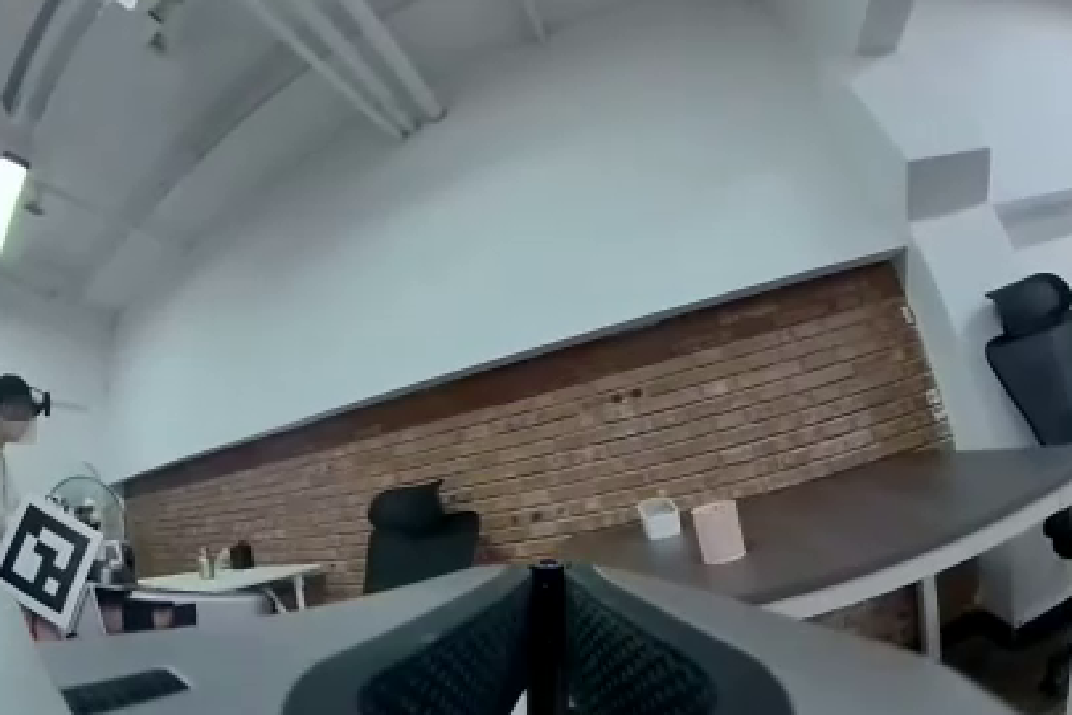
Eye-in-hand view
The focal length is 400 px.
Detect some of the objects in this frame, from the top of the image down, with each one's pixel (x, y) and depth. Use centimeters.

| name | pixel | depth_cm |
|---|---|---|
| white cup | [718, 525] | 69.1 |
| black office chair | [411, 541] | 138.9 |
| white table | [266, 581] | 130.1 |

